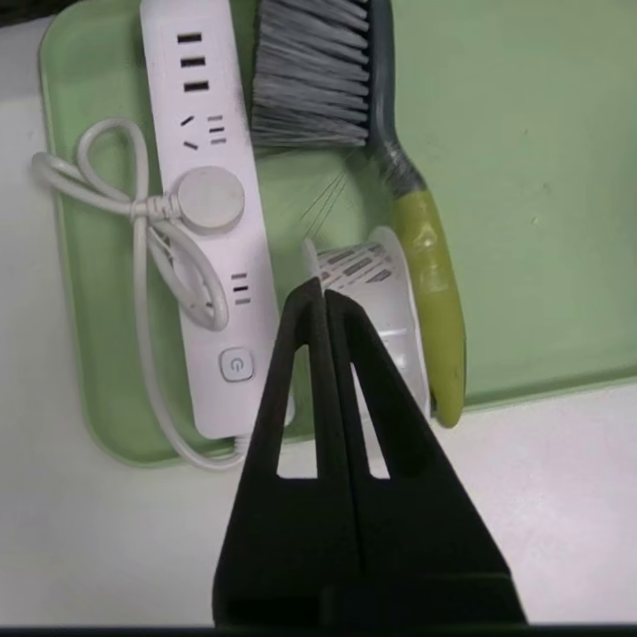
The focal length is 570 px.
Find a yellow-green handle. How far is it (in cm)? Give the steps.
Pixel: (418, 228)
Edge pixels: (411, 193), (461, 413)
Span in the image = sqrt((461 - 411)**2 + (413 - 193)**2) = 226 px
Real span ~ 11.0 cm
Distance = focal length * real span / span in the image = 570 * 11.0 / 226 = 27.7 cm
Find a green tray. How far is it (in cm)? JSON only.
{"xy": [571, 125], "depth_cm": 32.5}
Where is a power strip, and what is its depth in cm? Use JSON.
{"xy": [187, 25], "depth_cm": 29.9}
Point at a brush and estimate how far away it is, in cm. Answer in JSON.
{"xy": [324, 89], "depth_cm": 28.0}
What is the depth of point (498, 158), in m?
0.322
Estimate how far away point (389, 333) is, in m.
0.208
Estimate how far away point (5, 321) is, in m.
0.315
